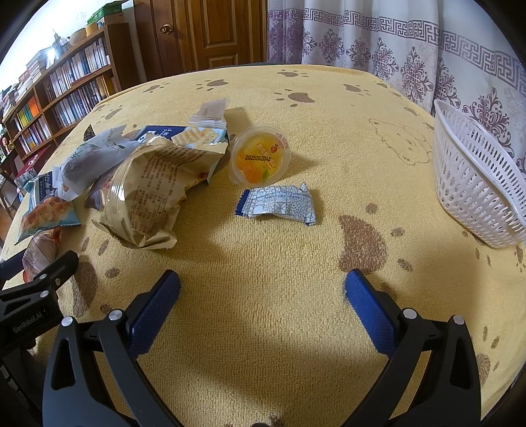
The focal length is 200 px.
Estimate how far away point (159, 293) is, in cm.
8.2
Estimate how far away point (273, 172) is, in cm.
15.0
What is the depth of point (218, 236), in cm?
12.8
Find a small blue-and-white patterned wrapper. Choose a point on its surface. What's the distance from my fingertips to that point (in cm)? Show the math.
Where the fingertips would meet: pixel (262, 270), depth: about 12.9 cm
Small blue-and-white patterned wrapper: pixel (278, 204), depth: about 12.4 cm
Ahead = object depth - fingertip depth = 12.4 - 12.9 = -0.5 cm
Right of the fingertips: about 0.9 cm
Down from the fingertips: about -4.3 cm
Total distance = sqrt(ahead^2 + right^2 + down^2) = sqrt((-0.5)^2 + 0.9^2 + (-4.3)^2) = 4.4 cm
